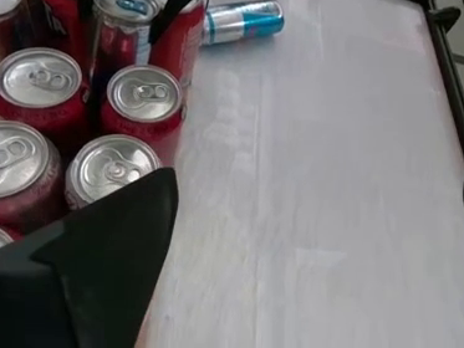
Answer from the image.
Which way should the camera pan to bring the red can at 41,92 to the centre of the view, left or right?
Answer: left
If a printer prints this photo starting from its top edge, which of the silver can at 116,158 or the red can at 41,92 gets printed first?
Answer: the red can
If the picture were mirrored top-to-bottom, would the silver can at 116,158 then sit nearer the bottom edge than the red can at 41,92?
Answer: no
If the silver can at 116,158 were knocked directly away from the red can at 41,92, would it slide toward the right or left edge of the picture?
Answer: right
